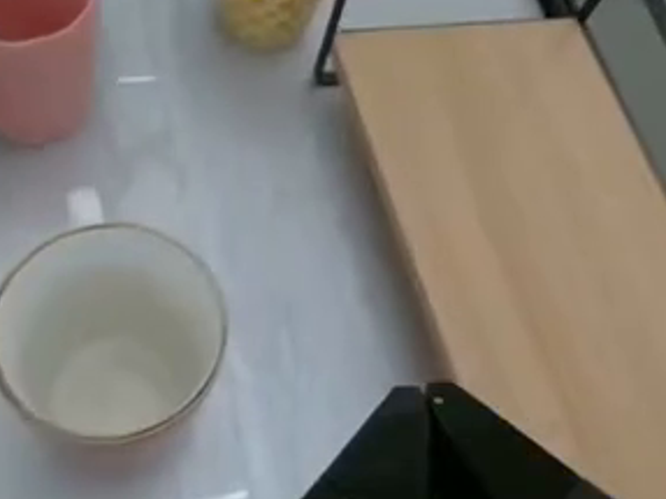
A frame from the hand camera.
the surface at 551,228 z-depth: 18.2 inches
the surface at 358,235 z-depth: 19.0 inches
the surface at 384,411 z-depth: 3.6 inches
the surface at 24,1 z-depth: 16.6 inches
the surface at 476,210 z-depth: 17.9 inches
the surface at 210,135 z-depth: 19.2 inches
